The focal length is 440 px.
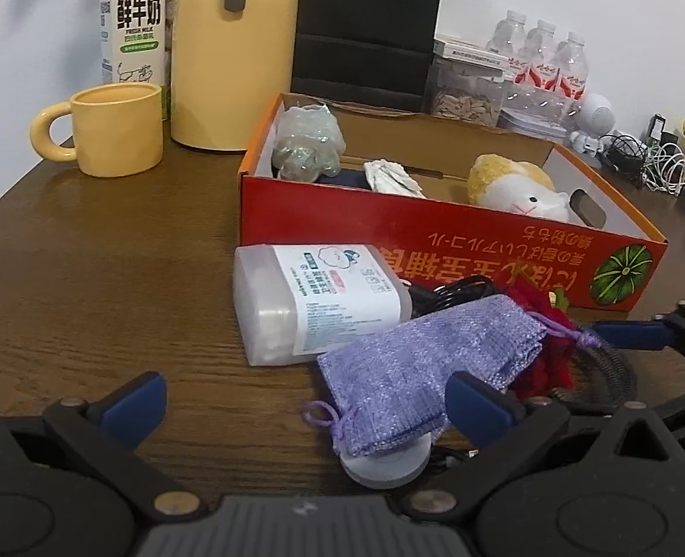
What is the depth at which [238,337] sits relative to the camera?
23.9 cm

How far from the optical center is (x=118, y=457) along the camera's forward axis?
0.068 metres

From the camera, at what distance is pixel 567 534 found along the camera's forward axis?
1.92 inches

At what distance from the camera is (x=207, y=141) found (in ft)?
1.444

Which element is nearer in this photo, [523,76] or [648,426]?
[648,426]

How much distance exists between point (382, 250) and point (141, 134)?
0.869 feet

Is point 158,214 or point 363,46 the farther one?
point 363,46

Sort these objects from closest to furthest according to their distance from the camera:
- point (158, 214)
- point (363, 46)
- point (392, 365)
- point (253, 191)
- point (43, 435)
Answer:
point (43, 435), point (392, 365), point (253, 191), point (158, 214), point (363, 46)

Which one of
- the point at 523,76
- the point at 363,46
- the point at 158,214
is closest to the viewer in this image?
the point at 158,214

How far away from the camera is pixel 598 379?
0.239 metres

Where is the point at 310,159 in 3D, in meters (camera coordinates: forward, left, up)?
(0.342, 0.025, 0.095)

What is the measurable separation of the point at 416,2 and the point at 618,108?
51.1 cm

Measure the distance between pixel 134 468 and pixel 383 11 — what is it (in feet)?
1.940

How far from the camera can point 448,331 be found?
0.205 meters

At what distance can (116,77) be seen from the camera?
0.450m

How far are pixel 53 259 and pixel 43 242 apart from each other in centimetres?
3.0

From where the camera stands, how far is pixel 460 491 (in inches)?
2.55

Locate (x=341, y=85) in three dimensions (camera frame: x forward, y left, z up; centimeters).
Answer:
(55.9, -0.2, 26.3)

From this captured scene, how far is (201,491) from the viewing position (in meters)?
0.163

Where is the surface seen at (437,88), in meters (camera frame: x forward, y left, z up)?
(0.570, -0.139, 0.266)

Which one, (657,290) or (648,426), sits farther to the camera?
(657,290)

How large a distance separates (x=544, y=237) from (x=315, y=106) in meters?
0.218

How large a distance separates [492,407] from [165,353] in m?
0.175
